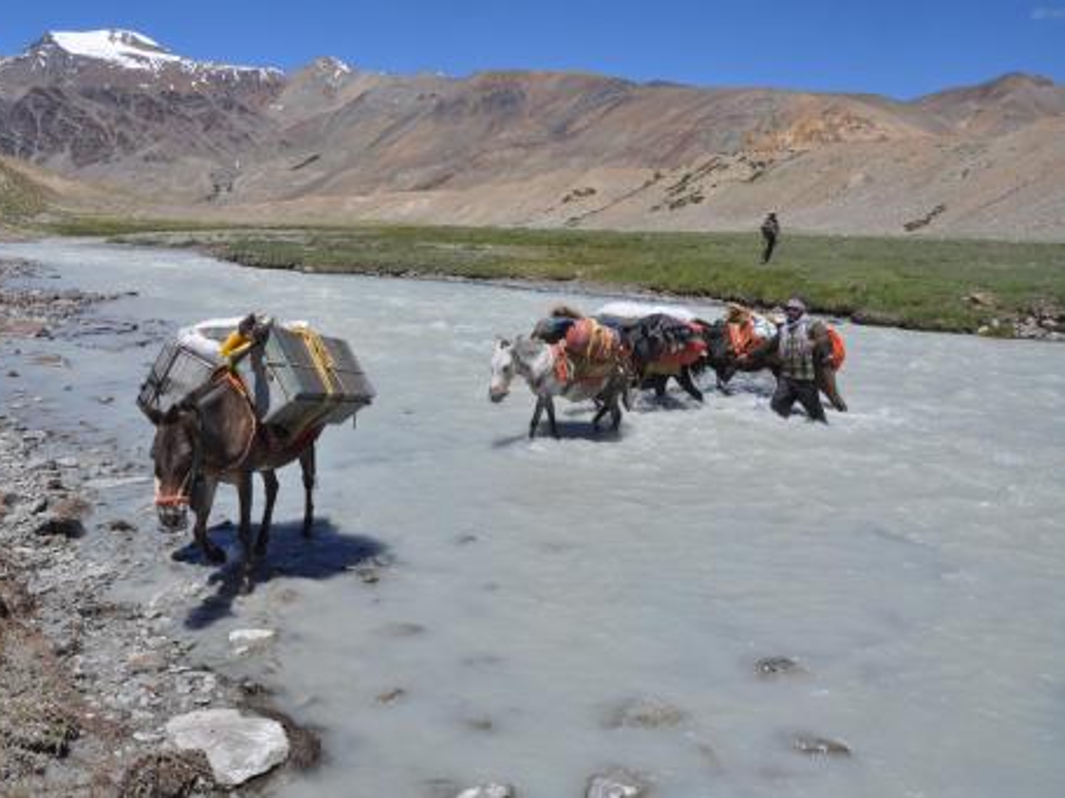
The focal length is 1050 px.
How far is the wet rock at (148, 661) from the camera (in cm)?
699.6
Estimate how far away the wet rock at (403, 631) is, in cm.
793.4
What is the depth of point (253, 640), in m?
7.562
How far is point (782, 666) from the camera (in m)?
7.352
